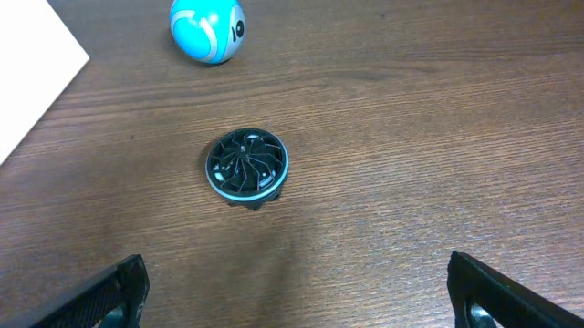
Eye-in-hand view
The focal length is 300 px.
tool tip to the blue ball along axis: 170 mm
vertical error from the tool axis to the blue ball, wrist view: 76 mm up
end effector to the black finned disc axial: 94 mm
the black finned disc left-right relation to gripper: left
